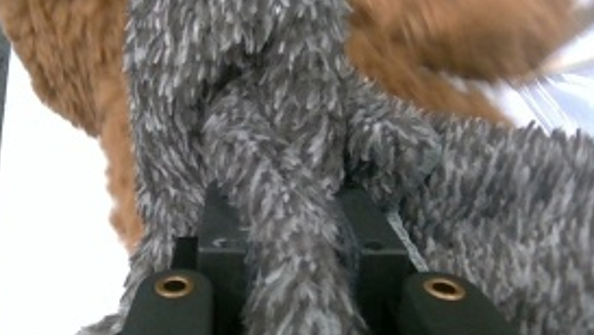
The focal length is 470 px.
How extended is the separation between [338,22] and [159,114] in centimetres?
4.0

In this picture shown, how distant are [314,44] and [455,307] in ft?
0.177

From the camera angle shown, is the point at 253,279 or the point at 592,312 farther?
the point at 592,312

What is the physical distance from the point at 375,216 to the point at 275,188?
0.062 ft

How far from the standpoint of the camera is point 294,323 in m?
0.068

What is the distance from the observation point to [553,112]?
280mm

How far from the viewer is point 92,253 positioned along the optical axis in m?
0.230

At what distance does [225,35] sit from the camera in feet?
0.303

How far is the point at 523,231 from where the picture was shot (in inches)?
4.20

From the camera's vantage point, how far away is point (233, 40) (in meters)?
0.092

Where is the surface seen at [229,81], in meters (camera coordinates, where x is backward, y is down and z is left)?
(-0.096, -0.018, 0.014)

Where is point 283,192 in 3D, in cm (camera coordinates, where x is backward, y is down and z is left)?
(-8.2, 0.4, 0.2)

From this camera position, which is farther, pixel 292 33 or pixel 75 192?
pixel 75 192

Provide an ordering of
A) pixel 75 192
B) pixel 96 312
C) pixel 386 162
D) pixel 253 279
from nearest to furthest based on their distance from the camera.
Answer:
pixel 253 279
pixel 386 162
pixel 96 312
pixel 75 192

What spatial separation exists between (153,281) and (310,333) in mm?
24

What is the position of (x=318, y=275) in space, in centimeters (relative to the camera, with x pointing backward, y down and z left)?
(-7.3, 1.6, -0.3)

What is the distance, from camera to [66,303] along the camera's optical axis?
0.707 feet

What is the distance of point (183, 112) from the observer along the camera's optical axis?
0.094m

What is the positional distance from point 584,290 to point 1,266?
0.242 m

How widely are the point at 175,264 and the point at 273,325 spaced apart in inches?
0.89

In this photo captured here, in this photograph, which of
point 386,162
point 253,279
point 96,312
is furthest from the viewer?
point 96,312

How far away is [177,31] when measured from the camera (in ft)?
0.307
